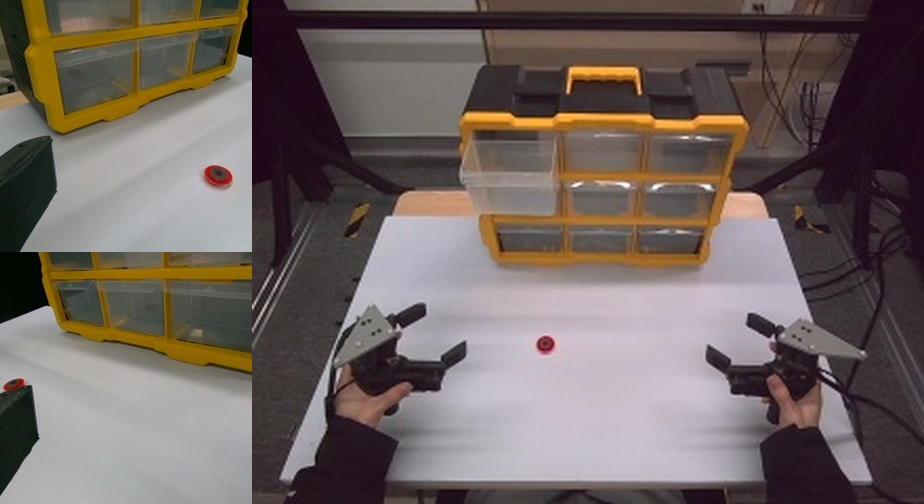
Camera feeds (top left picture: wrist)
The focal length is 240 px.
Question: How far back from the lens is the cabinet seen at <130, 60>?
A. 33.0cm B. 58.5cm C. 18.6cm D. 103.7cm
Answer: A.

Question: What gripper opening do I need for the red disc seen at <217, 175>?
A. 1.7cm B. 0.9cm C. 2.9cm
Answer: C.

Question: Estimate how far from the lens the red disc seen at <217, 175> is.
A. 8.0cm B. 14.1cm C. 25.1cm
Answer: C.

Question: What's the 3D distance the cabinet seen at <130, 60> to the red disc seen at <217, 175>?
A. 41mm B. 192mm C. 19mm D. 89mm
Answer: B.

